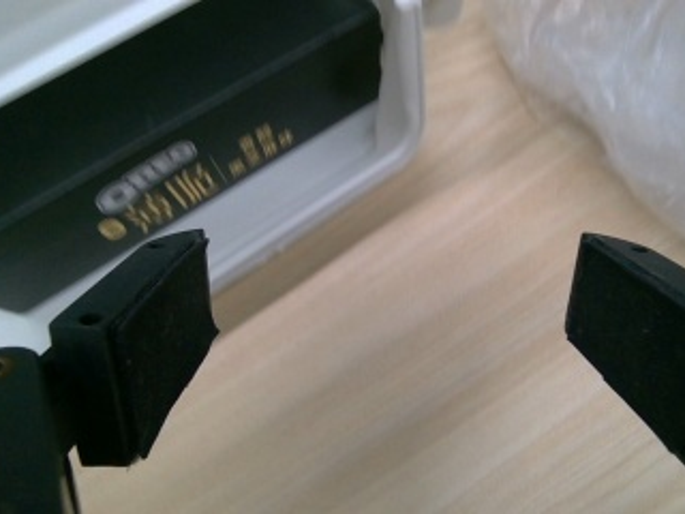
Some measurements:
What distance separates the point at (636, 420) from the camera?
A: 37 mm
B: 78 mm
C: 167 mm
D: 356 mm
Answer: C
Say the depth of the point at (131, 392).
A: 37 mm
B: 71 mm
Answer: B
I want to know how far the point at (461, 305) is from the camera.
A: 187 mm
B: 109 mm
Answer: A
